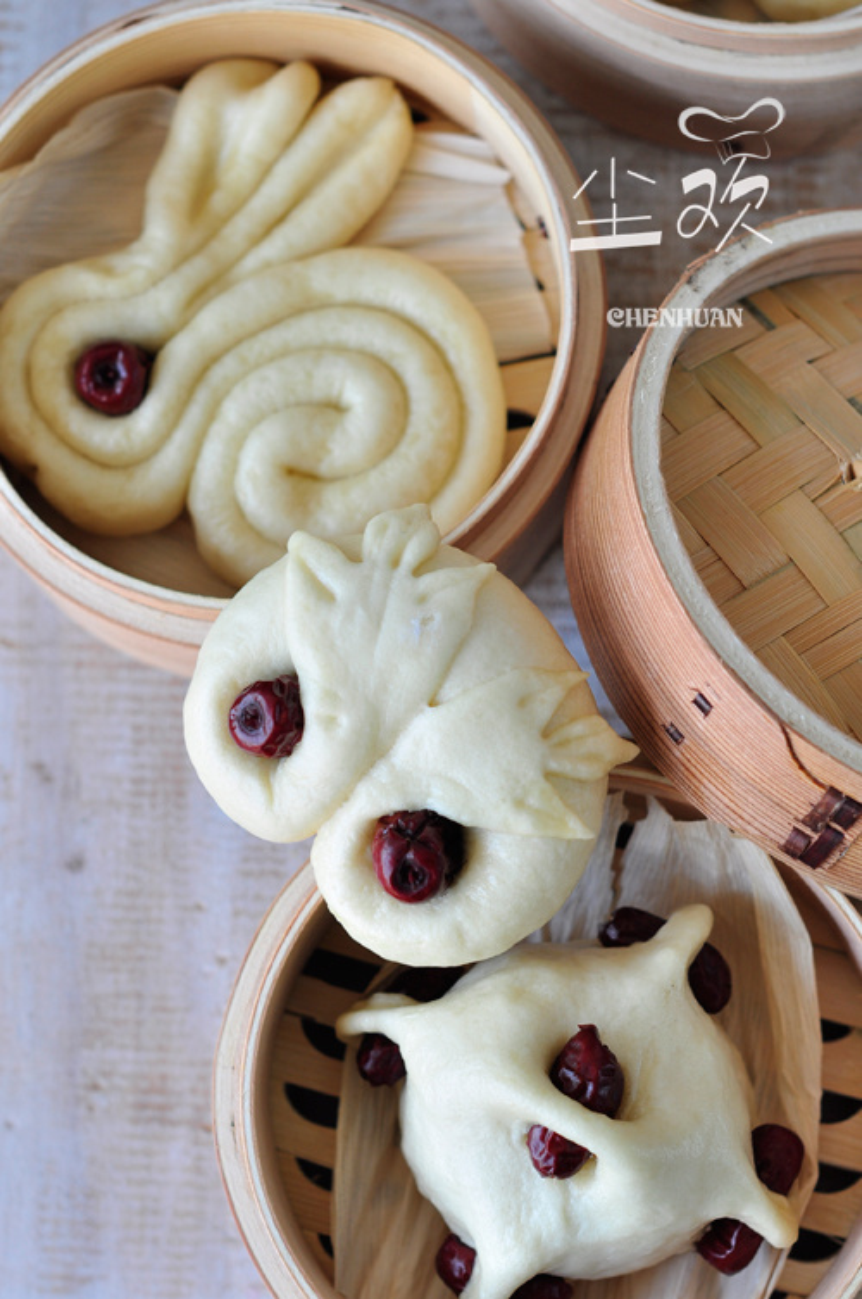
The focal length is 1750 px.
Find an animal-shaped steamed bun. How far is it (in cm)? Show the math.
Location: (581, 1113)
Opposite edges: (337, 1027), (792, 1182)
Size in pixels = sqrt((792 - 337)^2 + (1182 - 1027)^2) = 481 px
Actual size: about 11.3 cm
Depth = focal length * actual size / size in pixels = 1750 * 11.3 / 481 = 41.1 cm
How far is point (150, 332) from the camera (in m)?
0.480
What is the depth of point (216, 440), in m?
0.474
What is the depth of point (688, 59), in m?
0.444
